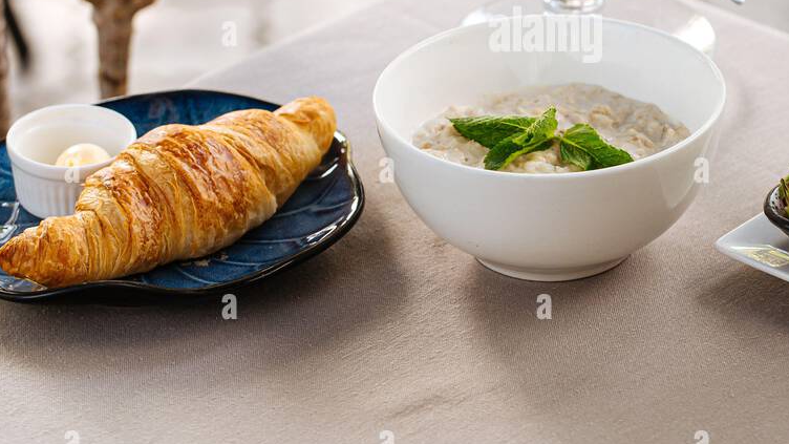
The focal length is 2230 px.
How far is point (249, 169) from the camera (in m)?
1.064
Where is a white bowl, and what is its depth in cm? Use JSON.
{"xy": [549, 201], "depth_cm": 100.5}
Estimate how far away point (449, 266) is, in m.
1.081
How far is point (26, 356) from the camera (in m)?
1.020
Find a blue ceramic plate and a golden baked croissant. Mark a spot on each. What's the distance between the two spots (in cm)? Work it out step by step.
Blue ceramic plate: pixel (232, 267), depth ~ 104.6 cm
Golden baked croissant: pixel (176, 194), depth ~ 103.5 cm
Difference across the image ~ 4.2 cm
Depth difference = 104.6 - 103.5 = 1.1 cm
Straight-line distance = sqrt(difference across the image**2 + depth difference**2) = sqrt(4.2**2 + 1.1**2) = 4.3 cm
